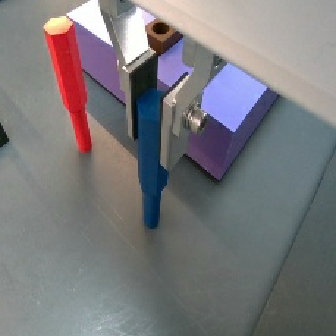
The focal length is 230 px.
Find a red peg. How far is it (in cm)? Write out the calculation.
Pixel: (69, 88)
Opposite edges: (59, 87), (84, 82)
Apparent span = √((84 - 59)² + (87 - 82)²) = 25 px
Physical span ≈ 2.2 cm
Distance = focal length × physical span / apparent span = 230 × 2.2 / 25 = 20.2 cm
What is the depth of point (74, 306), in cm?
17.8
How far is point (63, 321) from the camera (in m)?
0.173
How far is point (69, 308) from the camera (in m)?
0.177
